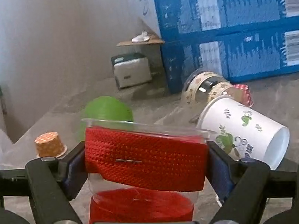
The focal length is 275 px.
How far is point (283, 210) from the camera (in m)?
0.183
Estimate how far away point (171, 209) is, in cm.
11.7
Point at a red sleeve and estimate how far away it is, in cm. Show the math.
Pixel: (146, 158)
Edge pixels: (85, 153), (205, 168)
Apparent span = √((205 - 85)² + (168 - 153)²) = 121 px
Physical span ≈ 5.6 cm
Distance = focal length · physical span / apparent span = 275 · 5.6 / 121 = 12.7 cm
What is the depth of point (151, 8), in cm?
50.9
